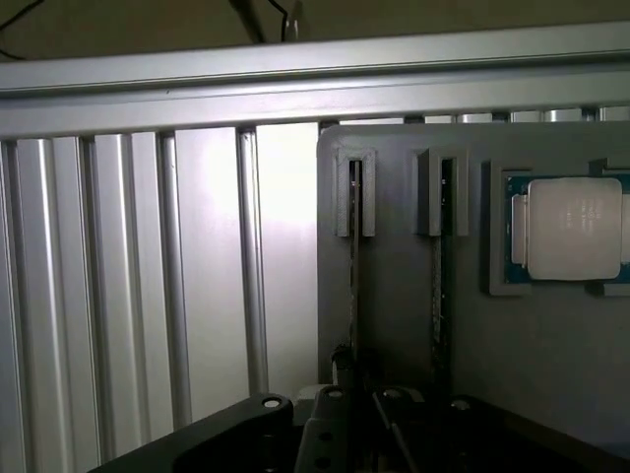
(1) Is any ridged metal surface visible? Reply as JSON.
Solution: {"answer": "yes"}
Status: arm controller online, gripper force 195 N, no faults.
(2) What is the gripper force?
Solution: 195 N
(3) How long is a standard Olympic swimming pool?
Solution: 50 metres
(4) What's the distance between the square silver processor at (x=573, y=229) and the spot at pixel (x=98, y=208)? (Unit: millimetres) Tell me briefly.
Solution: It comes to 216 mm.
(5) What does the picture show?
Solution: A black gripper reaches over a grey holder with thin upright boards in slots and a square silver chip, set on a ridged metal surface.
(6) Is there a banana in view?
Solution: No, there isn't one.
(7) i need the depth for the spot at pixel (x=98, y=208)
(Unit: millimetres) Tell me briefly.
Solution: It's roughly 191 mm from the lens.
